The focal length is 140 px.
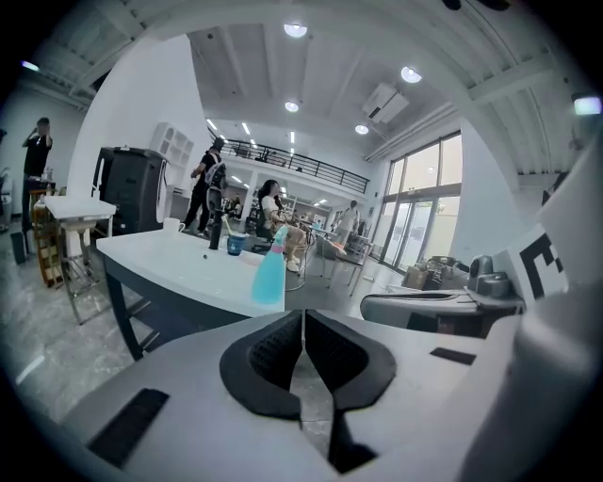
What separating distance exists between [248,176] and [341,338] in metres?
6.66

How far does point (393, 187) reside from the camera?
4.91 m

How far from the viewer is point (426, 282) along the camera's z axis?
2.467ft

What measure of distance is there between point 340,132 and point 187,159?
5.62 meters

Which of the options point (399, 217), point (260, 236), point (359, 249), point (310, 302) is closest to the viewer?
point (310, 302)

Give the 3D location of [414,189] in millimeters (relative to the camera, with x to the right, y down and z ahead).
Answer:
(3649, -1660, 3805)

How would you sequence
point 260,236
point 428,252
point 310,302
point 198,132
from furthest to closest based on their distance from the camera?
point 428,252, point 198,132, point 260,236, point 310,302

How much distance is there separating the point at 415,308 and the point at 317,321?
0.247 ft

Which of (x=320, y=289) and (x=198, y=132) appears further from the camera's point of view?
(x=198, y=132)

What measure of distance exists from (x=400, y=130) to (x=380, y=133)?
32.51 inches

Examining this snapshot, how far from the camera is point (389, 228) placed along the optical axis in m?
4.66

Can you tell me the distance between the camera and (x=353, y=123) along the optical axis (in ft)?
15.20

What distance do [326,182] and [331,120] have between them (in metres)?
2.60

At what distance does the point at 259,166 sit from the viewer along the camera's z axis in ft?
17.60

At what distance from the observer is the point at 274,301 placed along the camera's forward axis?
341mm

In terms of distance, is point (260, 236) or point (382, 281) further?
point (382, 281)

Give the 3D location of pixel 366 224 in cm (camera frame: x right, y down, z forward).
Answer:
(264.1, -65.9, 558.8)

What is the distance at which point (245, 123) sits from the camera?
4950mm

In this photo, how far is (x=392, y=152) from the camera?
15.463 feet

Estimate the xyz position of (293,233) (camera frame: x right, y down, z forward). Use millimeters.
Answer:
(-120, -88, 1941)

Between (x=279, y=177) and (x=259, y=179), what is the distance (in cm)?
84.5

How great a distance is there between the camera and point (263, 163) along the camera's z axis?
5337 mm
